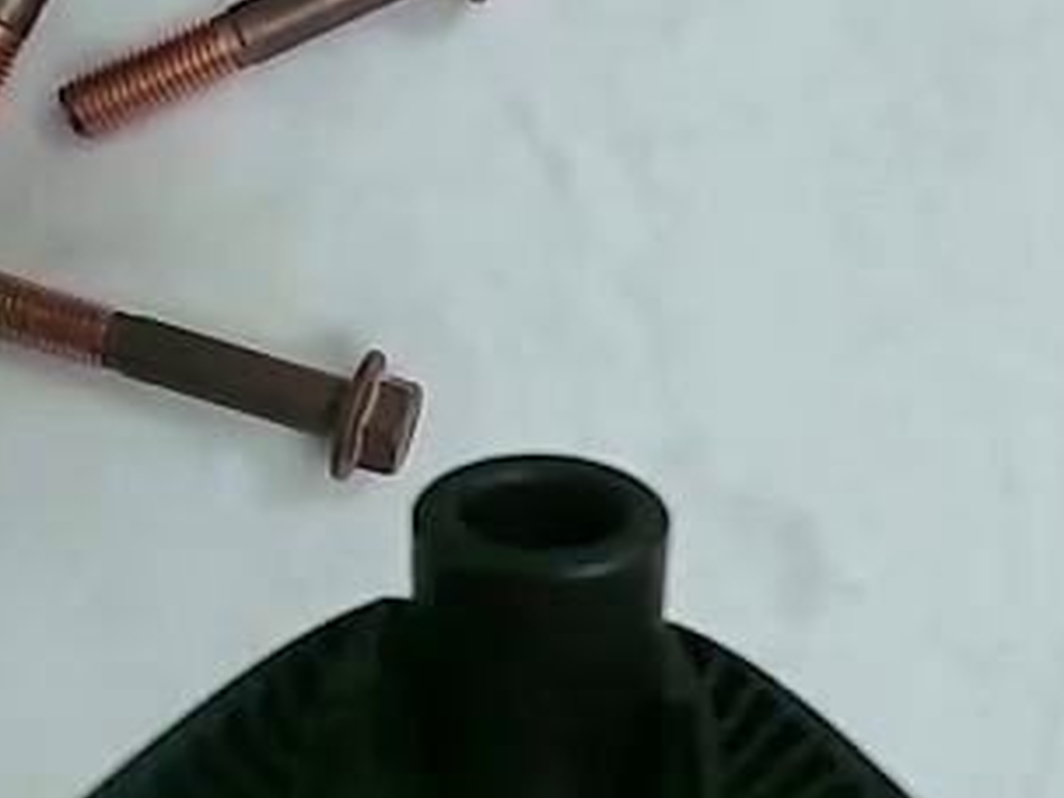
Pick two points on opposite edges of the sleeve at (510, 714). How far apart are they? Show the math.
Actual size ~ 2.1 cm
Opposite edges: (421, 714), (666, 714)
Size in pixels = 666 - 421 = 245 px
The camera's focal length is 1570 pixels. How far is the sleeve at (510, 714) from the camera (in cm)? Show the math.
Distance = focal length * actual size / size in pixels = 1570 * 2.1 / 245 = 13.5 cm
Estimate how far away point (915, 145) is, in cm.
26.1
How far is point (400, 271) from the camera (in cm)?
25.1
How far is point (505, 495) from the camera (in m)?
0.136
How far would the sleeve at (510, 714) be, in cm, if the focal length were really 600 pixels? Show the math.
Distance = focal length * actual size / size in pixels = 600 * 2.1 / 245 = 5.1 cm
